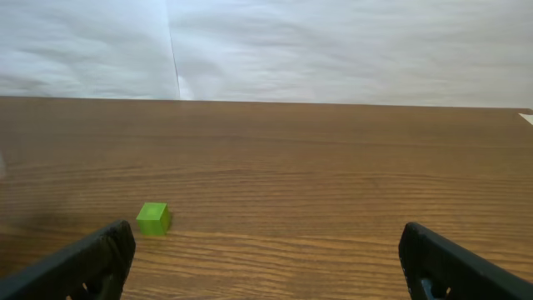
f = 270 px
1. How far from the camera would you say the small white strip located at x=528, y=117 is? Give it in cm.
58.2 centimetres
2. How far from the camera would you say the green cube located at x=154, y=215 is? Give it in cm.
29.9 centimetres
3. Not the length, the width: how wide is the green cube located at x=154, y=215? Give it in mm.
36 millimetres
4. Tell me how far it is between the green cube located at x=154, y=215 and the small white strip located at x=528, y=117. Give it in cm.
75.7 centimetres
